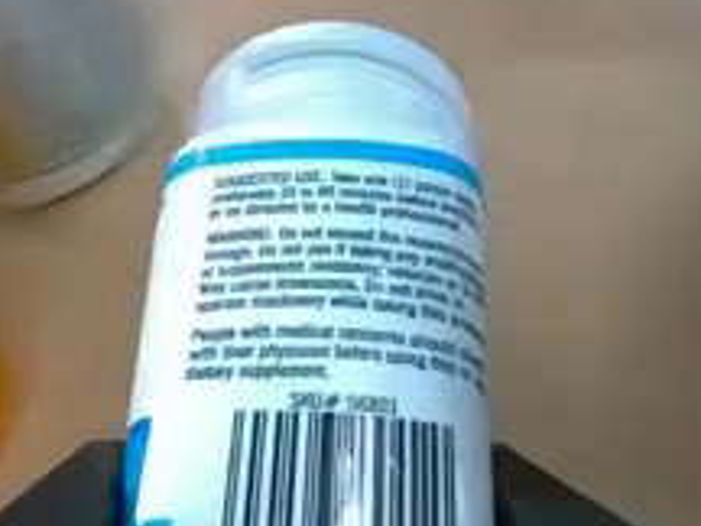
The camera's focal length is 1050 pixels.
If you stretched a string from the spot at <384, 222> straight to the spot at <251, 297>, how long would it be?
~1.4 centimetres
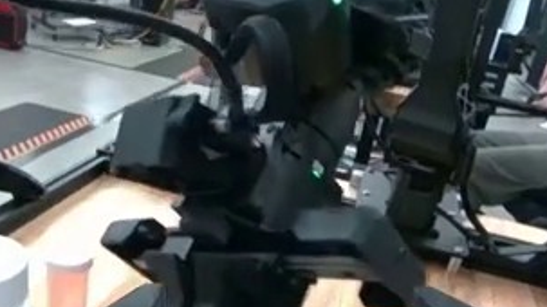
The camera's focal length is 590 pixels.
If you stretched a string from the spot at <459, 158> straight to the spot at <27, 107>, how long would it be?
~332.0 centimetres
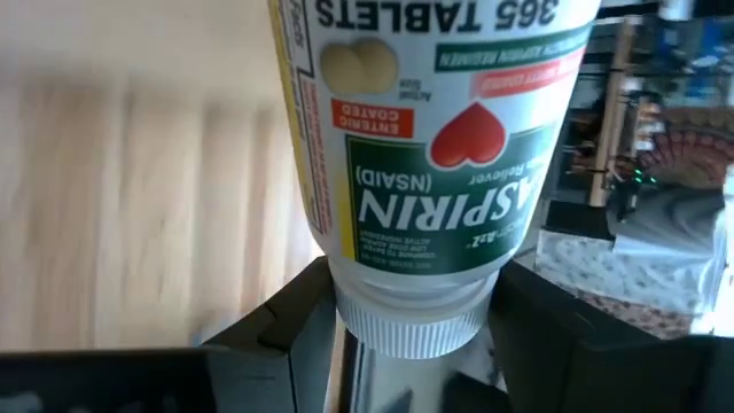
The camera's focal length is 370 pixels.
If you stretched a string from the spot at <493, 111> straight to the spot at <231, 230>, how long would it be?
~27.3 centimetres
